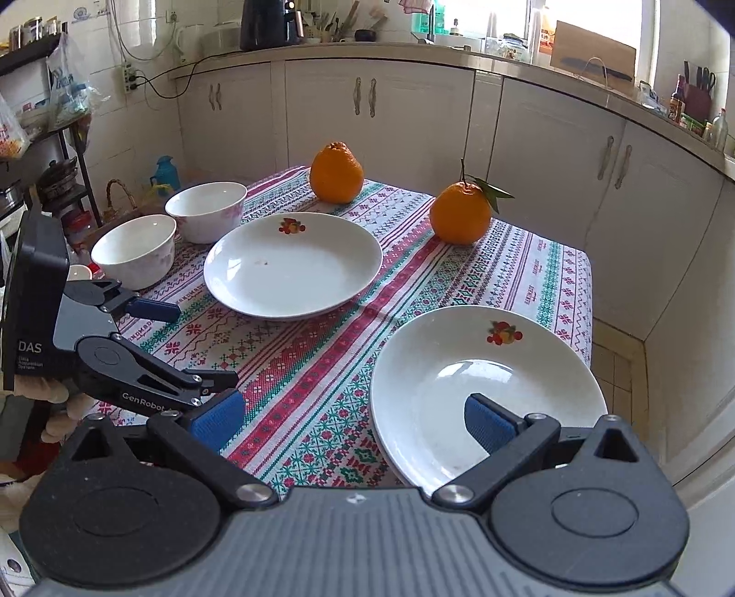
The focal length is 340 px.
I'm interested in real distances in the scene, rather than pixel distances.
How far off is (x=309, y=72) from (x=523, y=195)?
2.910ft

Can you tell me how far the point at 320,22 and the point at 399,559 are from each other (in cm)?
192.0

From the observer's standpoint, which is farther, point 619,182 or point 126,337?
point 619,182

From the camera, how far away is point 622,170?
0.691 meters

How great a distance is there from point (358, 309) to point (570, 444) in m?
0.263

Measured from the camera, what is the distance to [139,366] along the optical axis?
0.580 feet

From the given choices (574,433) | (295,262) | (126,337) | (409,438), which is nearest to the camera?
(574,433)

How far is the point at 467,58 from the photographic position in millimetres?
736

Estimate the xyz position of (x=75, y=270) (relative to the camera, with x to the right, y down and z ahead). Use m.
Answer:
(-0.312, -0.050, 0.284)

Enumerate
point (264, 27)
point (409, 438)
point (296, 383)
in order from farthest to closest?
point (264, 27) → point (296, 383) → point (409, 438)

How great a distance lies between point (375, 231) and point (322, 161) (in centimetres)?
13.3

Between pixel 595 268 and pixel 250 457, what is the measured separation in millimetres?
1132

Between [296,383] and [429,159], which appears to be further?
[429,159]

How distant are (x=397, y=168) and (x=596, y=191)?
680 mm

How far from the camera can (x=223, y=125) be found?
1416 millimetres

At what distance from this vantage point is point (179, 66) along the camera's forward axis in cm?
126.0

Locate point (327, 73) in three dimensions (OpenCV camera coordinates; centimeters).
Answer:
(-10.1, -87.6, 101.5)

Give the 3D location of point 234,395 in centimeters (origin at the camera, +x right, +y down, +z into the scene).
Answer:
(-4.7, 3.1, 12.5)

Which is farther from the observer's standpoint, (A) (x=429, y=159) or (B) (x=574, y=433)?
(A) (x=429, y=159)

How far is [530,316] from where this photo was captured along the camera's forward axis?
13.09 inches

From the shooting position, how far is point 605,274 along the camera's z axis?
900 millimetres

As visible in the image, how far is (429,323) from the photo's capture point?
0.269 metres

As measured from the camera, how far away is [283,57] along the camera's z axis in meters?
1.024
